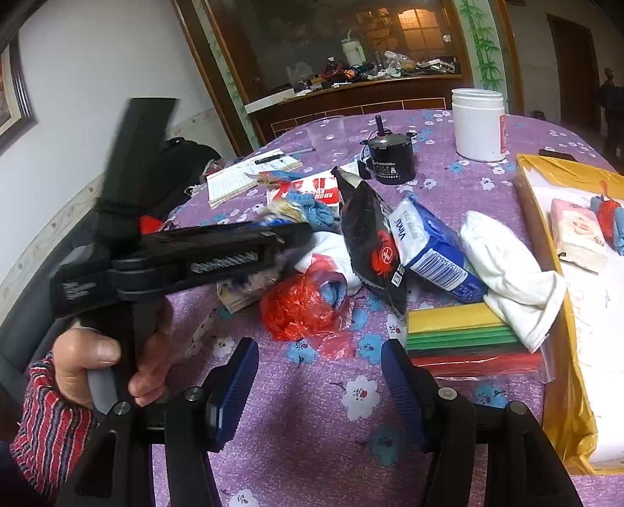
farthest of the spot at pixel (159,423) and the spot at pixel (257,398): the spot at pixel (257,398)
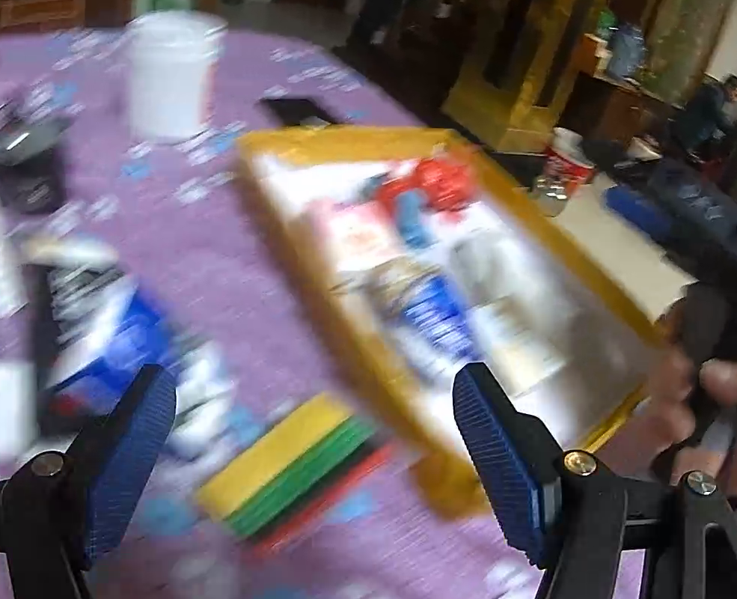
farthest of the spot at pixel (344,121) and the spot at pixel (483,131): the spot at pixel (483,131)
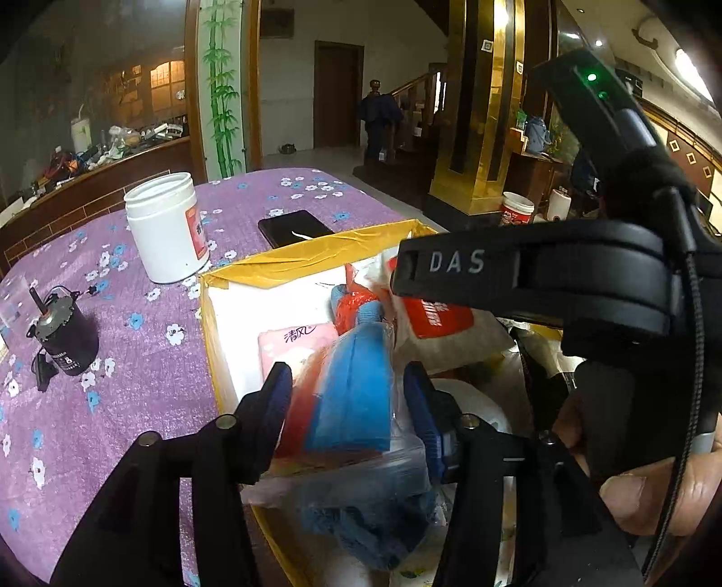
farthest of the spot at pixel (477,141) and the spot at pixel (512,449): the spot at pixel (477,141)
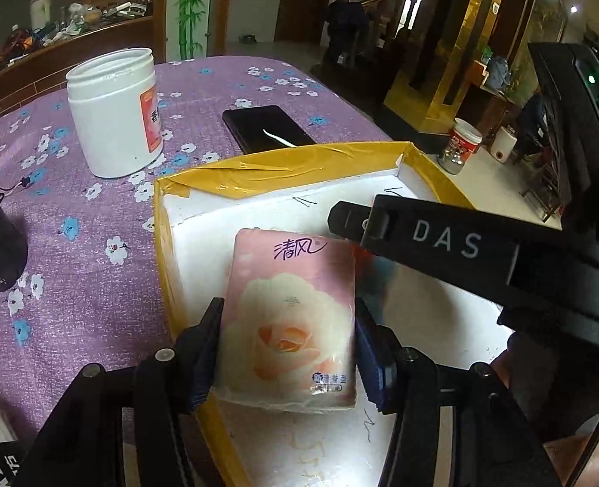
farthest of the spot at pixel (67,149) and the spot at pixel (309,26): the spot at pixel (309,26)
